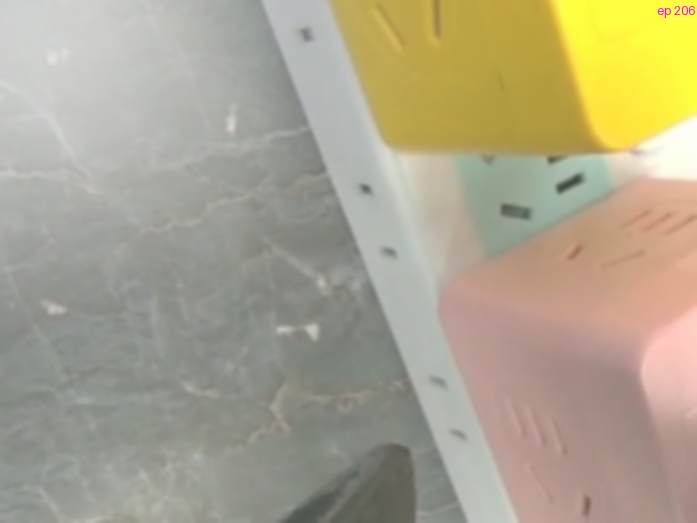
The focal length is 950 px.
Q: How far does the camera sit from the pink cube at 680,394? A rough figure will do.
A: Approx. 13 cm.
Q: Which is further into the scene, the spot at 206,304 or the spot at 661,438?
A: The spot at 206,304.
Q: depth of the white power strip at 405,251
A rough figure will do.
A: Approx. 18 cm.
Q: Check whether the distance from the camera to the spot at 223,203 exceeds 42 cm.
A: Nope.
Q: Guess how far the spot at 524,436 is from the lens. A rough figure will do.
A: Approx. 17 cm.
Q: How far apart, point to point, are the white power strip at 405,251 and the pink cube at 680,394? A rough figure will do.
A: Approx. 7 cm.
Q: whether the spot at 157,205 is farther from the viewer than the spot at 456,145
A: Yep.
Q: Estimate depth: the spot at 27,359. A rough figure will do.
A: Approx. 18 cm.
